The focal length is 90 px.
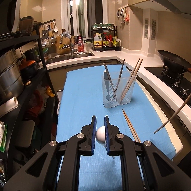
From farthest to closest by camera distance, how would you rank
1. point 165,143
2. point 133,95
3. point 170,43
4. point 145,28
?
point 145,28 → point 170,43 → point 133,95 → point 165,143

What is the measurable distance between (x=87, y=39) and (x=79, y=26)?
0.898ft

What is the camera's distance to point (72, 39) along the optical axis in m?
1.14

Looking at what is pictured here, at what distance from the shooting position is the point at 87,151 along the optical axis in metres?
0.07

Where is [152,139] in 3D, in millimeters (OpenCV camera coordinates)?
(217, 171, 270)

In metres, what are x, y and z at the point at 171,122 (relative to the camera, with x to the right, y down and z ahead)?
(0.357, 0.132, 0.304)

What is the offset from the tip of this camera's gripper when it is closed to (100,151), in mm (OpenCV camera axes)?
(9, 158, 136)

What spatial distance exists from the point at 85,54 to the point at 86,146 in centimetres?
133.7

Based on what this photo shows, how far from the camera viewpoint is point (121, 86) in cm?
36.9

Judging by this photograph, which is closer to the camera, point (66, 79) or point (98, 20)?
point (66, 79)

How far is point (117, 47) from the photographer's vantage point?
1211 mm

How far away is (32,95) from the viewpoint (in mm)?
653

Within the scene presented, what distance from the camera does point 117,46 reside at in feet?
3.96

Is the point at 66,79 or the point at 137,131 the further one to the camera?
the point at 66,79

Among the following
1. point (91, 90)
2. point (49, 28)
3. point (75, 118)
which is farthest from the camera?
point (49, 28)

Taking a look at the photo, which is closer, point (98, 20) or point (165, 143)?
point (165, 143)

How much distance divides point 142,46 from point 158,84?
845mm

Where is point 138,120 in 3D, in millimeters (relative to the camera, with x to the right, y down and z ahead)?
(185, 108, 351)

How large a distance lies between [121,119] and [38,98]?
74.6 cm

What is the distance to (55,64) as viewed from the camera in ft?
2.95

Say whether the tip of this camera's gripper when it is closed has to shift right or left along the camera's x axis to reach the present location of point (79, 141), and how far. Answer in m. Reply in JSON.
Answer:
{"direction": "left", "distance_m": 0.022}

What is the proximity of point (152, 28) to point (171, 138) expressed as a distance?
1.21 metres

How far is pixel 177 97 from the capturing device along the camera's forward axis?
352 millimetres

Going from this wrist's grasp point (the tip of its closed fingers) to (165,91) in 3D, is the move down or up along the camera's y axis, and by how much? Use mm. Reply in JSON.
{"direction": "up", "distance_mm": 61}

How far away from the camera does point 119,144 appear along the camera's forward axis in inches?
2.72

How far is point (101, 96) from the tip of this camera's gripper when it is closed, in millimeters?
367

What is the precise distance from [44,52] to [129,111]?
1.33 metres
